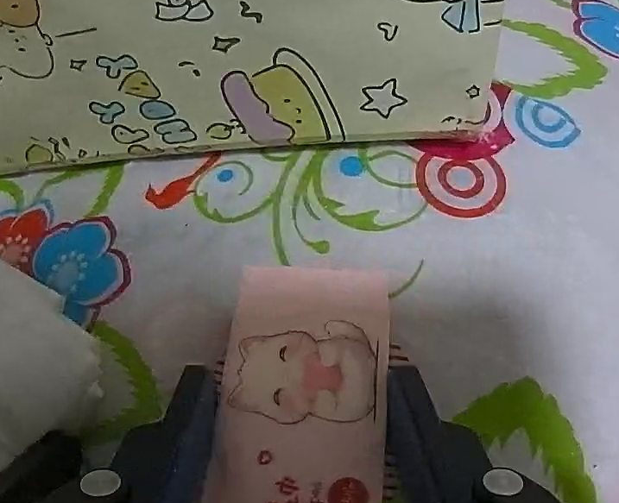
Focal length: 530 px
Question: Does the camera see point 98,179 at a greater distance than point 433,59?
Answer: Yes

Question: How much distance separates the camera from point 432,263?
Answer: Around 149 mm

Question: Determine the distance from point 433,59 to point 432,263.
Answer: Around 58 mm

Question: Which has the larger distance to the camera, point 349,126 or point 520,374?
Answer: Point 349,126

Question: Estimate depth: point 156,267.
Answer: Around 155 mm

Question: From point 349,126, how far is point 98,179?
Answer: Around 91 mm

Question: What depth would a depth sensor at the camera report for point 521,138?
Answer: Around 176 mm

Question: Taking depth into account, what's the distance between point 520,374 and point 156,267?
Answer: Around 107 mm

